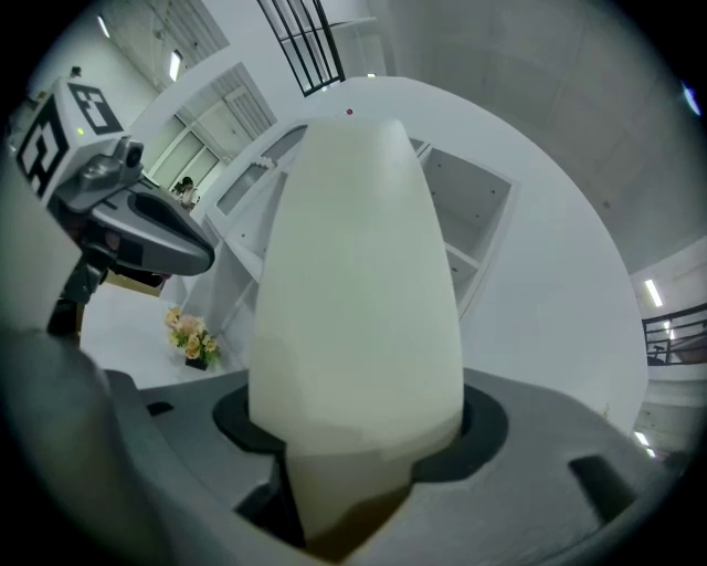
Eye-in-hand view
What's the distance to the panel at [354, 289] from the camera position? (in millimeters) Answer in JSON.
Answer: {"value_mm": 57}
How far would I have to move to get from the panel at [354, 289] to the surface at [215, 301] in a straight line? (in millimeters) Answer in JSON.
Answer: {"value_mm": 775}
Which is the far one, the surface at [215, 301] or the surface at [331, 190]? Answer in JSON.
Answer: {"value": "surface at [215, 301]"}
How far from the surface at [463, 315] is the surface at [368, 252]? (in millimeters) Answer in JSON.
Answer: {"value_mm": 297}
